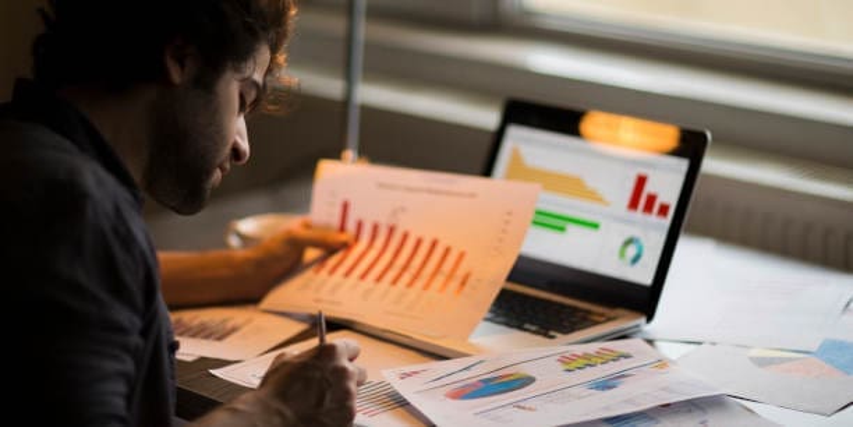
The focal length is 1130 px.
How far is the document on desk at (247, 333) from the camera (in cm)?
148.7
